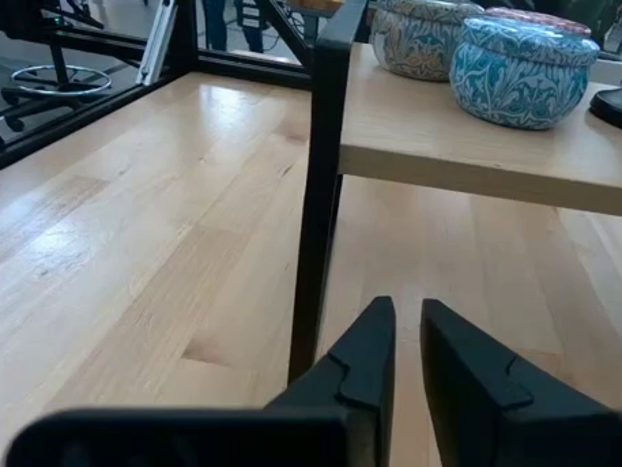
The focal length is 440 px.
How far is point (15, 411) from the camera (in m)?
0.204
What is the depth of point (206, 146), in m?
0.471
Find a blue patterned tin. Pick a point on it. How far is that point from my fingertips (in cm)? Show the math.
Where the fingertips would meet: at (413, 319), depth ≈ 10.9 cm
Blue patterned tin: at (521, 61), depth ≈ 18.0 cm
Ahead = object depth − fingertip depth = 18.0 − 10.9 = 7.1 cm
Right of the fingertips ≈ 5.2 cm
Down from the fingertips ≈ -9.4 cm
Total distance = √(ahead² + right² + down²) = √(7.1² + 5.2² + (-9.4)²) = 12.9 cm
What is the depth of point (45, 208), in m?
0.336
